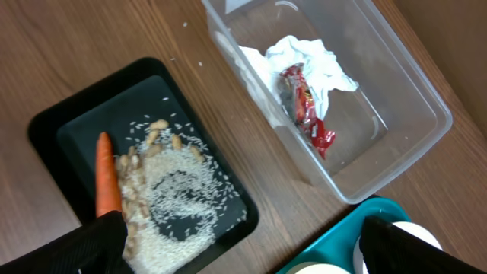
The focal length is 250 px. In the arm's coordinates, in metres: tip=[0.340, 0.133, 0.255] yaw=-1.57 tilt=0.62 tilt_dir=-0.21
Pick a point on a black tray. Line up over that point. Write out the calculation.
Black tray: at (46, 129)
Spot straight below the gripper: (216, 188)
Error right in the picture ≈ -0.226 m
Error up in the picture ≈ 0.074 m
Picture right, in the arm's axes = (cos(yaw), sin(yaw)) = (cos(-1.57), sin(-1.57)) = (0.001, -1.000)
Picture up, in the arm's axes = (-sin(yaw), cos(yaw)) = (1.000, 0.001)
Move = error right · picture right + error up · picture up = -0.226 · (0.001, -1.000) + 0.074 · (1.000, 0.001) = (0.074, 0.226) m
Goal = tip + move = (0.340, 0.133) + (0.074, 0.226) = (0.414, 0.359) m
Length of the move = √(0.074² + 0.226²) = 0.238 m
Lined up before moving (within 0.02 m)? 0.238 ≥ 0.02, so no
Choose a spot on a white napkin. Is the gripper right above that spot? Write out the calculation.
White napkin: at (304, 57)
Spot straight below the gripper: (216, 188)
Error right in the picture ≈ 0.128 m
Error up in the picture ≈ 0.199 m
Picture right, in the arm's axes = (cos(yaw), sin(yaw)) = (cos(-1.57), sin(-1.57)) = (0.001, -1.000)
Picture up, in the arm's axes = (-sin(yaw), cos(yaw)) = (1.000, 0.001)
Move = error right · picture right + error up · picture up = 0.128 · (0.001, -1.000) + 0.199 · (1.000, 0.001) = (0.199, -0.128) m
Goal = tip + move = (0.340, 0.133) + (0.199, -0.128) = (0.539, 0.005) m
Length of the move = √(0.199² + (-0.128)²) = 0.237 m
Lined up (within 0.02 m)? 0.237 ≥ 0.02, so no
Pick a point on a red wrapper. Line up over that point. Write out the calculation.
Red wrapper: at (304, 106)
Spot straight below the gripper: (216, 188)
Error right in the picture ≈ 0.117 m
Error up in the picture ≈ 0.114 m
Picture right, in the arm's axes = (cos(yaw), sin(yaw)) = (cos(-1.57), sin(-1.57)) = (0.001, -1.000)
Picture up, in the arm's axes = (-sin(yaw), cos(yaw)) = (1.000, 0.001)
Move = error right · picture right + error up · picture up = 0.117 · (0.001, -1.000) + 0.114 · (1.000, 0.001) = (0.114, -0.117) m
Goal = tip + move = (0.340, 0.133) + (0.114, -0.117) = (0.454, 0.016) m
Length of the move = √(0.114² + (-0.117)²) = 0.163 m
Lined up before moving (within 0.02 m)? 0.163 ≥ 0.02, so no
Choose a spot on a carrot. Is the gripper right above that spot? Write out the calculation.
Carrot: at (106, 175)
Spot straight below the gripper: (216, 188)
Error right in the picture ≈ -0.142 m
Error up in the picture ≈ 0.016 m
Picture right, in the arm's axes = (cos(yaw), sin(yaw)) = (cos(-1.57), sin(-1.57)) = (0.001, -1.000)
Picture up, in the arm's axes = (-sin(yaw), cos(yaw)) = (1.000, 0.001)
Move = error right · picture right + error up · picture up = -0.142 · (0.001, -1.000) + 0.016 · (1.000, 0.001) = (0.016, 0.142) m
Goal = tip + move = (0.340, 0.133) + (0.016, 0.142) = (0.356, 0.275) m
Length of the move = √(0.016² + 0.142²) = 0.143 m
Lined up (within 0.02 m)? 0.143 ≥ 0.02, so no
